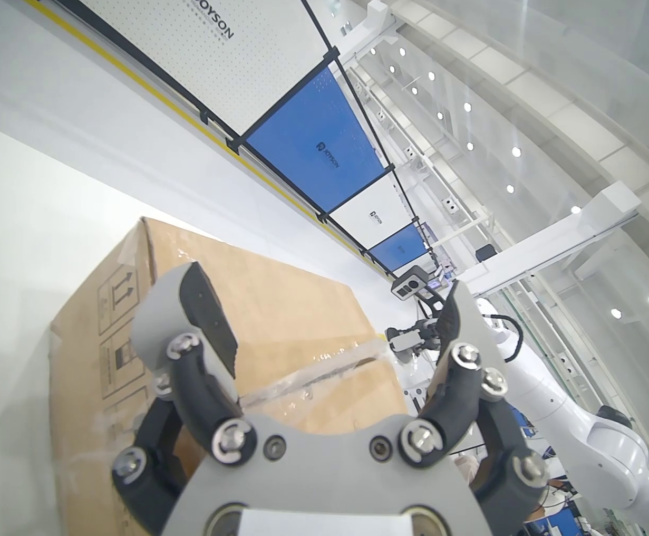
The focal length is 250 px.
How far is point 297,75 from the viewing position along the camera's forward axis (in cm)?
196.5

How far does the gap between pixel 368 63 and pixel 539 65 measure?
13.752 ft

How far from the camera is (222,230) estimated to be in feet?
5.177

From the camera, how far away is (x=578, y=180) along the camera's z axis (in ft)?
14.086

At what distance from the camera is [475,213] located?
6063mm

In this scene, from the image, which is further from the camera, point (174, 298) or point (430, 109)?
point (430, 109)

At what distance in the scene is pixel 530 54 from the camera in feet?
13.011

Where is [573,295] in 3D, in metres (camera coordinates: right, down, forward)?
(5.728, 0.628, 5.376)

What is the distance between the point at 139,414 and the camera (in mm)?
115

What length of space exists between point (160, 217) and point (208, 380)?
1.258 ft

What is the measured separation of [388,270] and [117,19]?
469.1cm

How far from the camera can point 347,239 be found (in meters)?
4.009

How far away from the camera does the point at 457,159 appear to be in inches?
249.08

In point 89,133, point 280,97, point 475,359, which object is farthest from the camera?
point 280,97

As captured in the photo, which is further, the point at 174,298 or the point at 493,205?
the point at 493,205

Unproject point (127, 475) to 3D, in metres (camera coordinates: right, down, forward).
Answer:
(-0.052, 0.055, 0.062)

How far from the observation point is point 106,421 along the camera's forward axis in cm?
12.9

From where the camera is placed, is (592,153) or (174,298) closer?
(174,298)

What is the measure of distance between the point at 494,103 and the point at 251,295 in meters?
6.920

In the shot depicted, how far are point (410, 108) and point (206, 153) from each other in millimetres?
6612

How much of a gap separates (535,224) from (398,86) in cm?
492.8

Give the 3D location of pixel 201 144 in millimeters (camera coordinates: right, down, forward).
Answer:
(-924, -923, 1869)

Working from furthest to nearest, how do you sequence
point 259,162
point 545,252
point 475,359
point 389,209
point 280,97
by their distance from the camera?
point 545,252, point 389,209, point 259,162, point 280,97, point 475,359
